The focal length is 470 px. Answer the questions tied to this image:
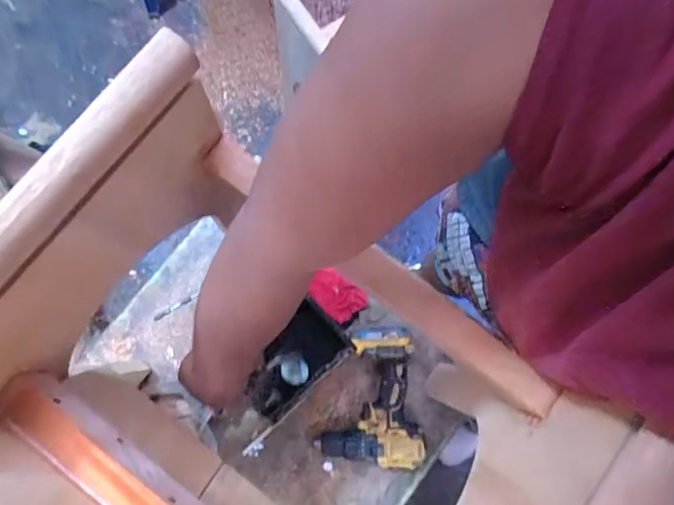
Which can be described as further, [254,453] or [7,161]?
[7,161]

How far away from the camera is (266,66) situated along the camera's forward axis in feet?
4.87

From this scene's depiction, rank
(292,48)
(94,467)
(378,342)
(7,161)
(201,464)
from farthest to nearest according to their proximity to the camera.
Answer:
(7,161) > (292,48) > (378,342) > (201,464) > (94,467)

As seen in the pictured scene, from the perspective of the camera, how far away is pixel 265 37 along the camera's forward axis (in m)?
1.47

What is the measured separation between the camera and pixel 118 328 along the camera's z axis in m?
0.84

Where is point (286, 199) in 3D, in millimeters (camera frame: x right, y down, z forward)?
(-36, -38, 337)

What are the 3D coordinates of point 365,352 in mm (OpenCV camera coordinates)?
(47, 169, 801)

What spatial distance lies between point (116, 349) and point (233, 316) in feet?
1.77

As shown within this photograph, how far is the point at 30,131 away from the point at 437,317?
1.49m

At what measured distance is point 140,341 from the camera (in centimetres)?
84.0

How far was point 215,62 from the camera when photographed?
4.816 feet

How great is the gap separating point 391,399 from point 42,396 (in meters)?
0.53

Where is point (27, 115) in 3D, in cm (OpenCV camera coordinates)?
(-98.3, -43.4, 146.3)

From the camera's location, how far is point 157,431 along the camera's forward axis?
21.01 inches

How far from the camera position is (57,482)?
0.38m

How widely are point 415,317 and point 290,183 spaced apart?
205mm

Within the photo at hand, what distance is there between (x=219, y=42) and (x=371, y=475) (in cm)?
130.8

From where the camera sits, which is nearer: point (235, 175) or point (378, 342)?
point (235, 175)

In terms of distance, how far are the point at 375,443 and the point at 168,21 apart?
4.786ft

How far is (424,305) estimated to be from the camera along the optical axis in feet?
1.52

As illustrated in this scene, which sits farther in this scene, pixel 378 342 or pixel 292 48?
pixel 292 48

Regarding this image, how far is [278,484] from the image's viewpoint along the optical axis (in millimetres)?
812

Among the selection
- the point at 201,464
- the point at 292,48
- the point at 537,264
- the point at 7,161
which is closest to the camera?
the point at 537,264
